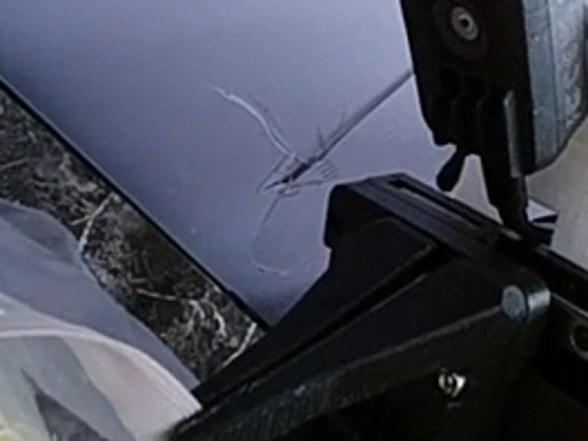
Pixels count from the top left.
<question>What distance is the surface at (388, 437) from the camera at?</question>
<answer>approximately 0.179 m</answer>
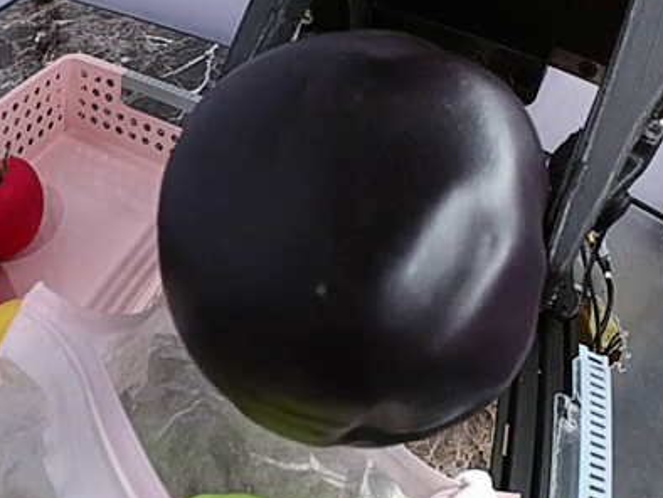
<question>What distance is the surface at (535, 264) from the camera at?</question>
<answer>approximately 0.084 m</answer>
